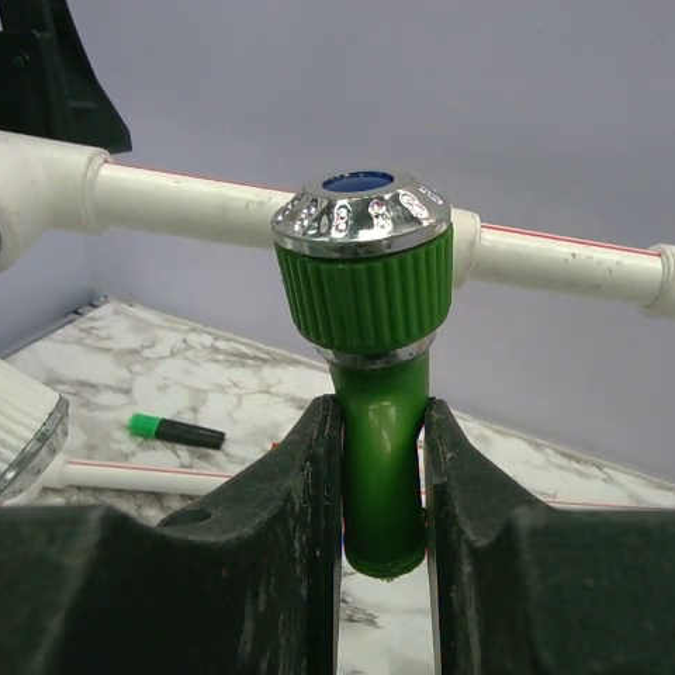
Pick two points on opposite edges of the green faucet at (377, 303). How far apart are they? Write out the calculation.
Real size ≈ 8.2 cm
Endpoints: (351, 172), (425, 541)
Size in the image = sqrt((425 - 351)^2 + (541 - 172)^2) = 376 px
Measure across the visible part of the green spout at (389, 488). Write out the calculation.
Real size ≈ 4.6 cm
Endpoints: (380, 368), (396, 576)
Size in the image = sqrt((396 - 380)^2 + (576 - 368)^2) = 209 px
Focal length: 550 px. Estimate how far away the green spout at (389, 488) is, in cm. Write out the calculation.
Depth = focal length * real size / size in the image = 550 * 4.6 / 209 = 12.1 cm
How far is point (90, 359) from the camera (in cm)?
71.2
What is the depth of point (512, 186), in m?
0.61
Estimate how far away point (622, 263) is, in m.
0.23
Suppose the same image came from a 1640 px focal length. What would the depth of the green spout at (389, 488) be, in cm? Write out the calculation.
Depth = focal length * real size / size in the image = 1640 * 4.6 / 209 = 36.1 cm
